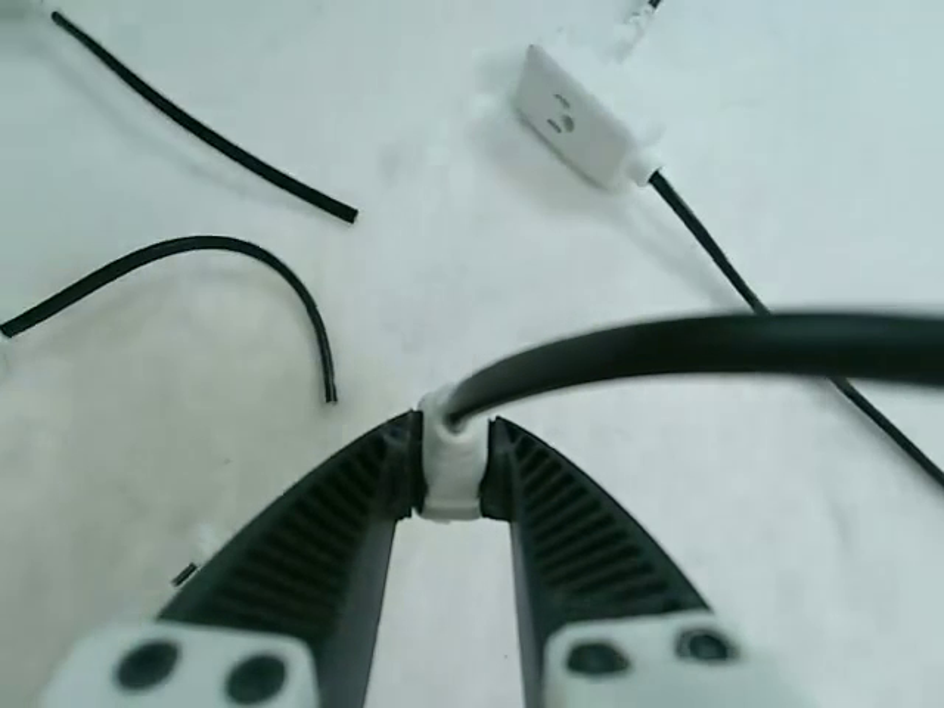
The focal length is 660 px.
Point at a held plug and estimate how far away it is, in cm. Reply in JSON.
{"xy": [450, 488], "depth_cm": 12.4}
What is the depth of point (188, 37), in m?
0.242
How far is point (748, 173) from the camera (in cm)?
23.0
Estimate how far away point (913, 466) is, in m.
0.196
